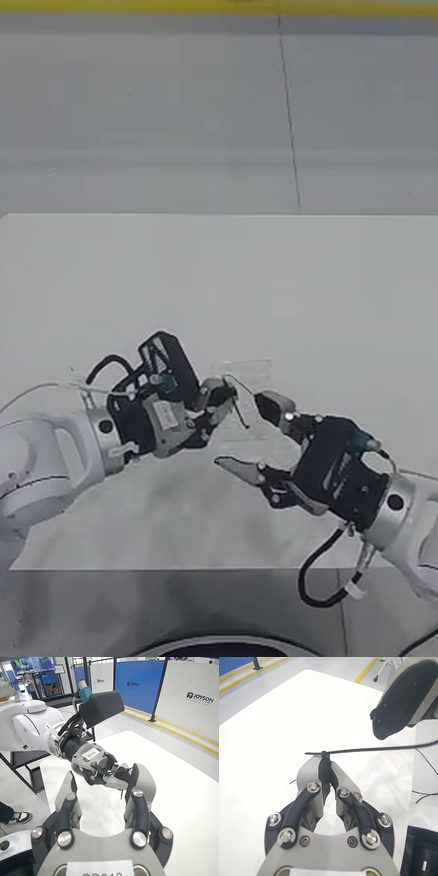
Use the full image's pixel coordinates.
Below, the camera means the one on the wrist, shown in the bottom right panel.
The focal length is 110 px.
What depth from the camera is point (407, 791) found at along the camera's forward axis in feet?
0.934

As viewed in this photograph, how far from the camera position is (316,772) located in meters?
0.109

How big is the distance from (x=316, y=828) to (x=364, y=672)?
8.630ft

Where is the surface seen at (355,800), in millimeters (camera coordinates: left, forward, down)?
(-20, 85, 25)

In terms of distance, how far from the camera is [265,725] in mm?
349

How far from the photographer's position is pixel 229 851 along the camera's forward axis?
198 mm

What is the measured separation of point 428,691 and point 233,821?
1.143 ft

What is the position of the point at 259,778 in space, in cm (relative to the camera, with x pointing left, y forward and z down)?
(16.5, 26.9, 3.0)

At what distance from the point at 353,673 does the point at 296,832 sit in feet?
8.405

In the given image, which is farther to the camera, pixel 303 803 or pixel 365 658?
pixel 365 658

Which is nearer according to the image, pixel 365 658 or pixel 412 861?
pixel 412 861

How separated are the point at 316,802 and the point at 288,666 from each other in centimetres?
267.8

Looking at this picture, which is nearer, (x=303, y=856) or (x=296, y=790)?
(x=303, y=856)

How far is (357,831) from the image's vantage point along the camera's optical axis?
67 millimetres

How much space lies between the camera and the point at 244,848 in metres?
0.204

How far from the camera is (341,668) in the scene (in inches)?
78.43

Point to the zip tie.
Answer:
(375, 750)

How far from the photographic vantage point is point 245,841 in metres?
0.209
